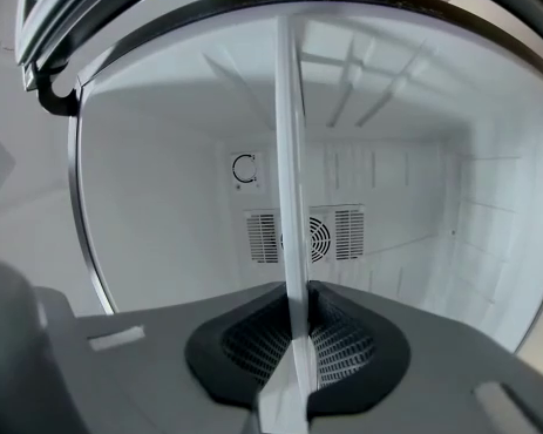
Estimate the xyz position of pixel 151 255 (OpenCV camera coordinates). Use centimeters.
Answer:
(-13.0, 4.2, 18.1)

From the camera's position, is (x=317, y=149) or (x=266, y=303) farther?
(x=317, y=149)

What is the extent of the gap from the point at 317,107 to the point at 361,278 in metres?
0.29

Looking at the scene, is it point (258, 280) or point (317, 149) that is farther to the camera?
point (258, 280)

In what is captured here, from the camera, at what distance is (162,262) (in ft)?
0.62

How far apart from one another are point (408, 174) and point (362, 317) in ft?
0.89

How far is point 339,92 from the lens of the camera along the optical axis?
125mm

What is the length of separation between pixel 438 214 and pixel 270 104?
322 millimetres

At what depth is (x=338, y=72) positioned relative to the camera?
10.2 centimetres

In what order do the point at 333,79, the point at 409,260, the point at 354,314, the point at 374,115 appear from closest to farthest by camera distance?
the point at 354,314 → the point at 333,79 → the point at 374,115 → the point at 409,260

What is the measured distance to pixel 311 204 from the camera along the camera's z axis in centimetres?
27.9

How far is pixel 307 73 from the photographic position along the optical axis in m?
0.11

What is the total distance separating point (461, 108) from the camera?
97mm

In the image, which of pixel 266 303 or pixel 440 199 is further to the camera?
pixel 440 199

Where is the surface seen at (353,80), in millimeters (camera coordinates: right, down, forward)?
(62, -111, 109)

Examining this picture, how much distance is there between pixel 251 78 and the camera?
11.8cm

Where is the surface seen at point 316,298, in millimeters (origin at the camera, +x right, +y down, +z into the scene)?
(23, 46, 92)

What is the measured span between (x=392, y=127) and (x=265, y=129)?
0.18 m

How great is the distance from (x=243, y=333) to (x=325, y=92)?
17.8 cm

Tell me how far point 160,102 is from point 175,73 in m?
0.07

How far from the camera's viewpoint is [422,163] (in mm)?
217

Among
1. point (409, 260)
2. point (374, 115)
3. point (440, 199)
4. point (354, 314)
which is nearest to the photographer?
point (354, 314)

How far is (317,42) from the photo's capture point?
0.08 metres
